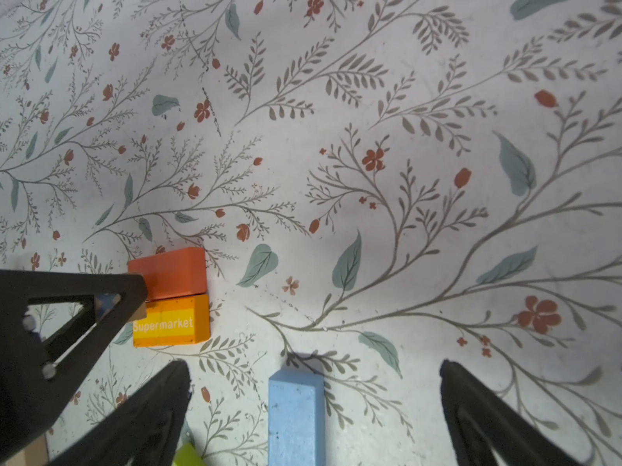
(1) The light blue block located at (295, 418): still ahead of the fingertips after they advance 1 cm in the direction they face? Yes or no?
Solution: yes
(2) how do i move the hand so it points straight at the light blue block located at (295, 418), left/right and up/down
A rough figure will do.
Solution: 1 cm to the left, 6 cm down
